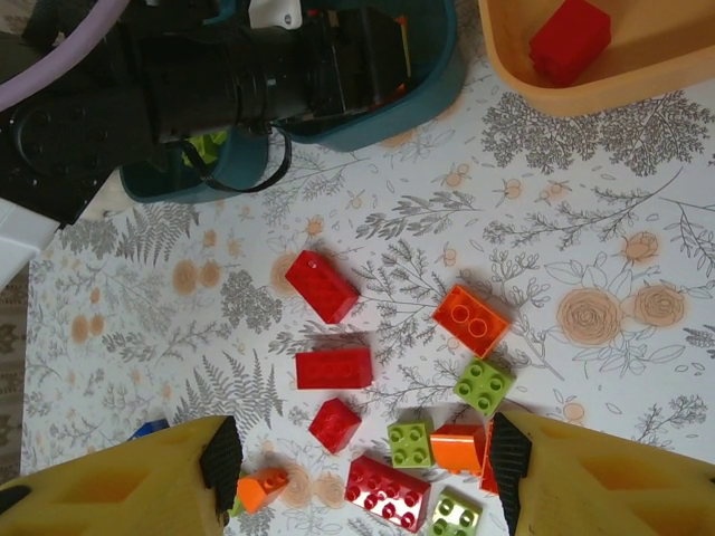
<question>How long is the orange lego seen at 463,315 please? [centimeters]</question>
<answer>4.8 cm</answer>
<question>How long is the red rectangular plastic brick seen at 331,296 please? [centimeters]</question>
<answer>6.6 cm</answer>
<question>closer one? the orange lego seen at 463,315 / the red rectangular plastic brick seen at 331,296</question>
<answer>the orange lego</answer>
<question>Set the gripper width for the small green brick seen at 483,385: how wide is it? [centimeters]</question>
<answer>3.1 cm</answer>
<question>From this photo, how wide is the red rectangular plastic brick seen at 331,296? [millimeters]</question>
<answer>36 mm</answer>
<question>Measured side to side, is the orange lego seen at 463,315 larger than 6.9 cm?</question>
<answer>no</answer>
